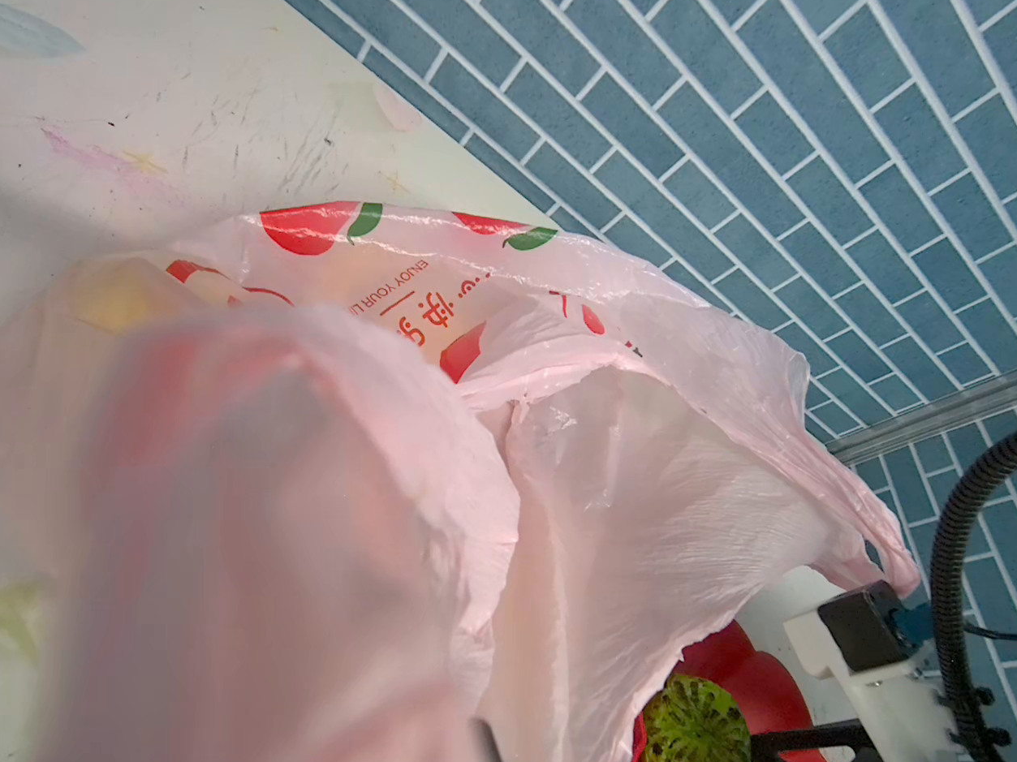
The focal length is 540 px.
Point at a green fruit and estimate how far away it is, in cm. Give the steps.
Pixel: (698, 734)
Edge pixels: (647, 737), (748, 731)
Size in pixels = √((748 - 647)² + (737 - 731)²) = 101 px
Physical size ≈ 6.3 cm
Distance from the camera = focal length · physical size / size in pixels = 540 · 6.3 / 101 = 33.7 cm
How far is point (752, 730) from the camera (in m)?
0.389
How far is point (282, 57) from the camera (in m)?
0.445
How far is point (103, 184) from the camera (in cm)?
30.8
